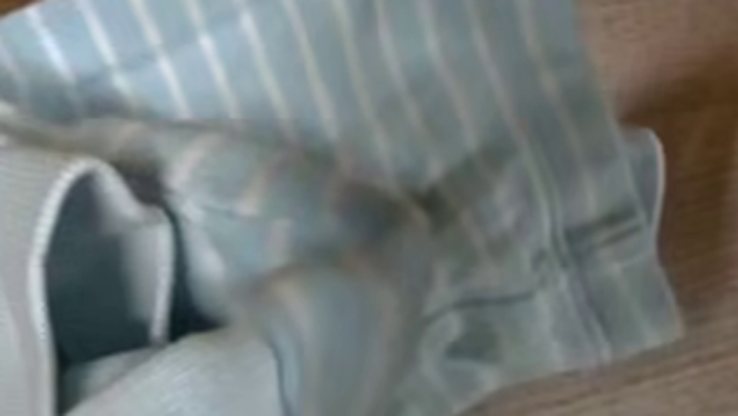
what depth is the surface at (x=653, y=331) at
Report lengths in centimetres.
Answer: 19.6 cm
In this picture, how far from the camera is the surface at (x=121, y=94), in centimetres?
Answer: 15.1 cm
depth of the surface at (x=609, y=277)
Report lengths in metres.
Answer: 0.188 m
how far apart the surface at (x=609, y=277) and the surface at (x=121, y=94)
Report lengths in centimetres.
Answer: 11.9 cm
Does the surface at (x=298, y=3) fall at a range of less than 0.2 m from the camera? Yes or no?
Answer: yes
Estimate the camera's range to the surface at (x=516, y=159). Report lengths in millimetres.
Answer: 178 mm
